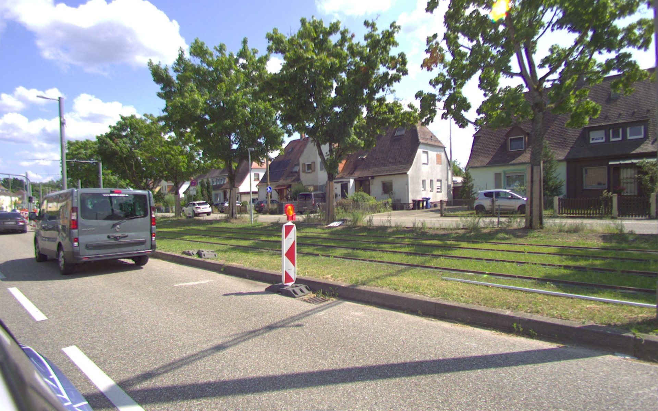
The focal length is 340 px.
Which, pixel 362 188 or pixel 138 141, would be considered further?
pixel 138 141

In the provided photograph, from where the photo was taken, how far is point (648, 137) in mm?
20956

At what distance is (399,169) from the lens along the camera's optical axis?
31403 mm

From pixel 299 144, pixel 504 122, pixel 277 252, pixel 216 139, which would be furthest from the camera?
pixel 299 144

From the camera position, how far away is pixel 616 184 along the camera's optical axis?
69.8 ft

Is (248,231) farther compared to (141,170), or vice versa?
(141,170)

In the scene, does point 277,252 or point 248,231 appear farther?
point 248,231

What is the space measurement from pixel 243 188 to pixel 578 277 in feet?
158

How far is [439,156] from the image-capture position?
35.0m

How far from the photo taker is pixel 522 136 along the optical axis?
25373mm

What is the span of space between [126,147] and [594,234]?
40.1 metres

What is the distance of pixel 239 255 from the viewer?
9794mm

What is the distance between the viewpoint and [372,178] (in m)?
33.2

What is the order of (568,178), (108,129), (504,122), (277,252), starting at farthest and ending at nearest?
(108,129) → (568,178) → (504,122) → (277,252)

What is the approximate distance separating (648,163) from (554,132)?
6929mm

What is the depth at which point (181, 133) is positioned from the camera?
27980 mm

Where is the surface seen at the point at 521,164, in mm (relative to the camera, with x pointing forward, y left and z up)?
(24427, -14077, 2734)

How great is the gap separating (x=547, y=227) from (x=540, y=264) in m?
5.96

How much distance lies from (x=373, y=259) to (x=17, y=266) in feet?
31.7

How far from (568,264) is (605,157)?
63.3ft

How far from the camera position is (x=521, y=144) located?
2560 centimetres

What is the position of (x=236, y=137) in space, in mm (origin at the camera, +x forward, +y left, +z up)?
(23744, 6043, 4482)

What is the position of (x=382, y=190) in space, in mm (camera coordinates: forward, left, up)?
(32824, -5629, 1320)
